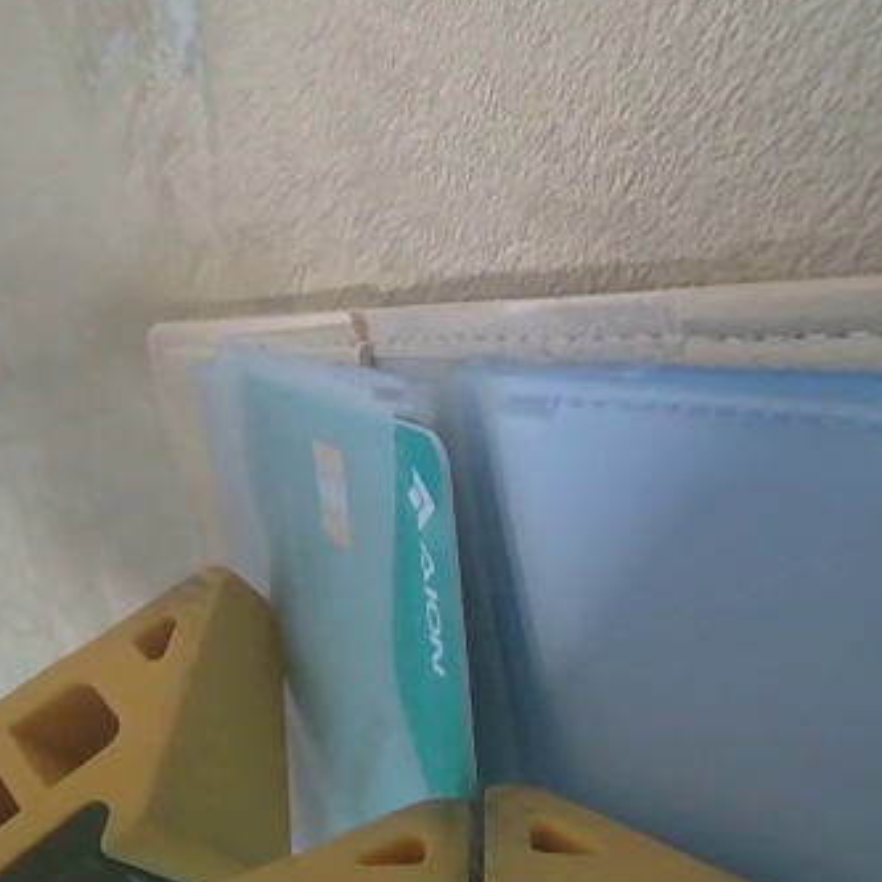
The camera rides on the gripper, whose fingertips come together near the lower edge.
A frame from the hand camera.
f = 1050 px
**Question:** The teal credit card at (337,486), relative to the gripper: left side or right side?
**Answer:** From what I can see, left.

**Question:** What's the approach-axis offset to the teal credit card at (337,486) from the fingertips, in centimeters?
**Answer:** 3.0cm.

